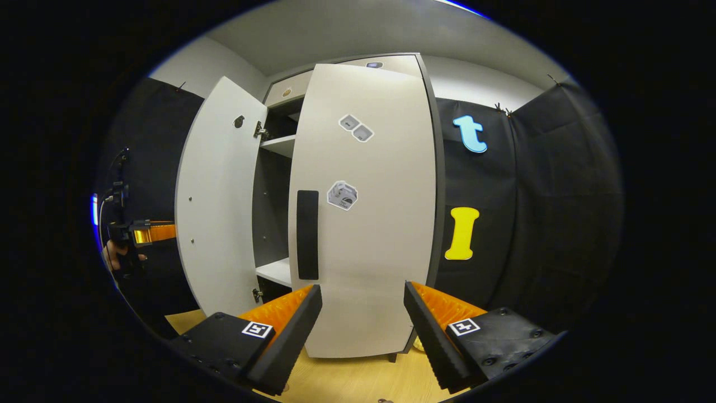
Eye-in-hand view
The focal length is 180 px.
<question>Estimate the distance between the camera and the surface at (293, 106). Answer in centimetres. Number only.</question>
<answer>48</answer>
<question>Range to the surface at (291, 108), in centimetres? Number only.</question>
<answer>49</answer>
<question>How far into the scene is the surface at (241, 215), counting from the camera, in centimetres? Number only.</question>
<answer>43</answer>
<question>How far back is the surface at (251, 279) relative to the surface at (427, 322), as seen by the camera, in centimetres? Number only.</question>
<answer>37</answer>
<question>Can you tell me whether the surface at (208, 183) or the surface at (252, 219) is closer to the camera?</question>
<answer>surface at (208, 183)</answer>
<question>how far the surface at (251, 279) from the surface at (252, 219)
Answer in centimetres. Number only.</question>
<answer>22</answer>
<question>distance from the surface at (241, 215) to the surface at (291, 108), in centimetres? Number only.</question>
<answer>42</answer>
